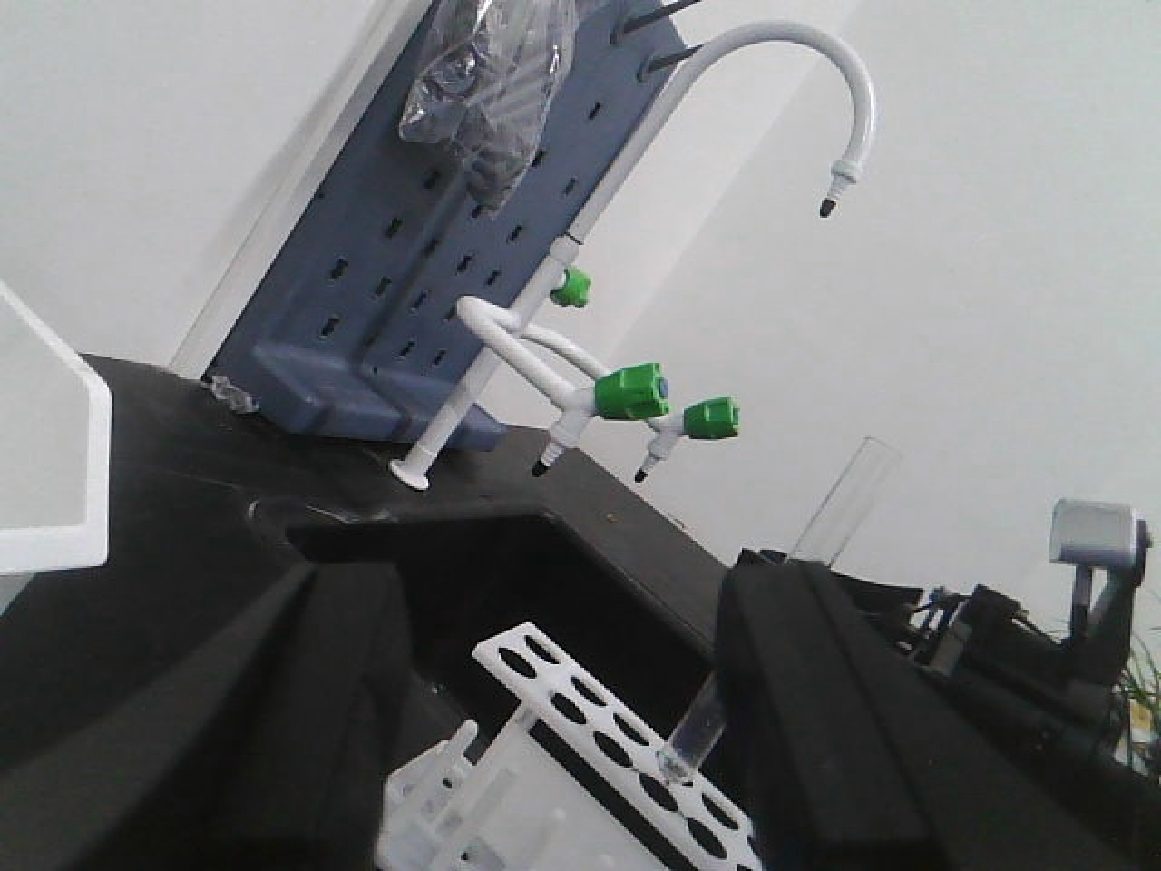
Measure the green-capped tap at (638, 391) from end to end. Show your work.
Actual size ≈ 5.4 cm
Endpoints: (596, 396), (667, 388)
Size in the image = √((667 - 596)² + (396 - 388)²) = 71 px
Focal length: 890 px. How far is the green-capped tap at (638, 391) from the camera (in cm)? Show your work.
Depth = focal length · actual size / size in the image = 890 · 5.4 / 71 = 67.7 cm
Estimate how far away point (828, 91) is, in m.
1.391
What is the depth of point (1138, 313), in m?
1.238
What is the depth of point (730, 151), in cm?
138.6
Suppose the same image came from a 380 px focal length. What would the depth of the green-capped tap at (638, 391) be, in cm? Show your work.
Depth = focal length · actual size / size in the image = 380 · 5.4 / 71 = 28.9 cm
